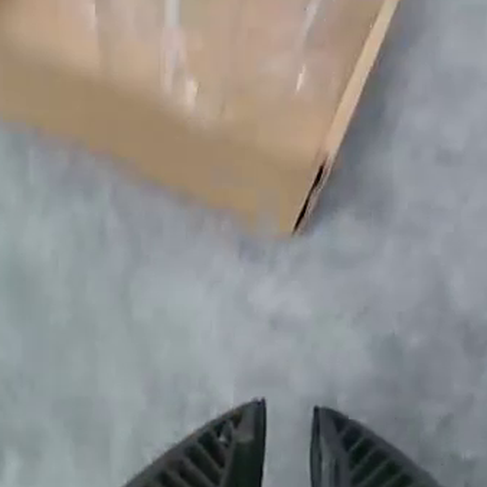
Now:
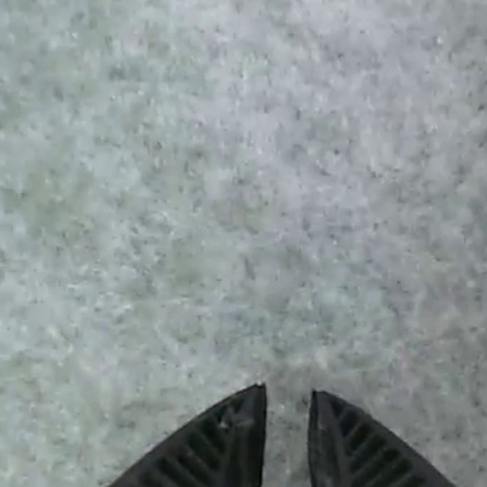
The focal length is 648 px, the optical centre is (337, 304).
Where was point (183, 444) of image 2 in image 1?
on the gripper
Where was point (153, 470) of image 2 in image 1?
on the gripper
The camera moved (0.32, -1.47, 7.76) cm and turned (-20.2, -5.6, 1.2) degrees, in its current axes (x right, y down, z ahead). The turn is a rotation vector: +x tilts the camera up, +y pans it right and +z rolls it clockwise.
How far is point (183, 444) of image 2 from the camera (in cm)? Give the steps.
Same point in image 1: it moves with the camera, so can't triangulate
Depth ~ 10.6 cm
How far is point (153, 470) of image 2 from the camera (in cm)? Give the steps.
Same point in image 1: it moves with the camera, so can't triangulate
Depth ~ 9.9 cm
